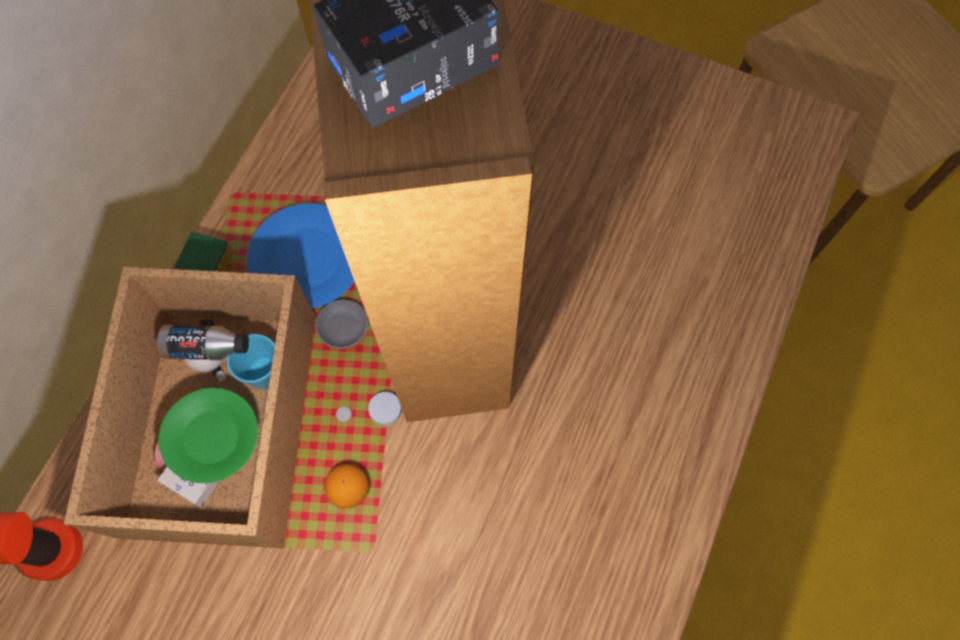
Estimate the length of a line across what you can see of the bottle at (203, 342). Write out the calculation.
Real size: about 13.7 cm
Edge pixels: (157, 342), (248, 342)
Size in pixels = 248 - 157 = 91 px
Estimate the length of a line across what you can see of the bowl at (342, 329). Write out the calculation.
Real size: about 8.2 cm
Edge pixels: (342, 300), (342, 348)
Size in pixels = 348 - 300 = 48 px
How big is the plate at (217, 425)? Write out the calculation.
Real size: about 14.1 cm
Edge pixels: (172, 471), (243, 400)
Size in pixels = sqrt((243 - 172)^2 + (471 - 400)^2) = 100 px
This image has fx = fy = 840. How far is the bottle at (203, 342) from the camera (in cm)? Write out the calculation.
Distance from the camera = focal length * real size / size in pixels = 840 * 13.7 / 91 = 126.5 cm
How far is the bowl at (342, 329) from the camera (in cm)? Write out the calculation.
Distance from the camera = focal length * real size / size in pixels = 840 * 8.2 / 48 = 143.5 cm
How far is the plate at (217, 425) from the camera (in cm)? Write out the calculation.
Distance from the camera = focal length * real size / size in pixels = 840 * 14.1 / 100 = 118.4 cm
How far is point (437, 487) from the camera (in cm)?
130.7
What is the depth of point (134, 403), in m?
1.292
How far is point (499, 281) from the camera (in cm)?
86.4
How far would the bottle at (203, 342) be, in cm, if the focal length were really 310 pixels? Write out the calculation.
Distance from the camera = focal length * real size / size in pixels = 310 * 13.7 / 91 = 46.7 cm
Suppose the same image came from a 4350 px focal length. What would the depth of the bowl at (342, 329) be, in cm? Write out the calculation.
Distance from the camera = focal length * real size / size in pixels = 4350 * 8.2 / 48 = 743.1 cm
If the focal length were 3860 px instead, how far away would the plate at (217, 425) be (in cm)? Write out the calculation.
Distance from the camera = focal length * real size / size in pixels = 3860 * 14.1 / 100 = 544.3 cm
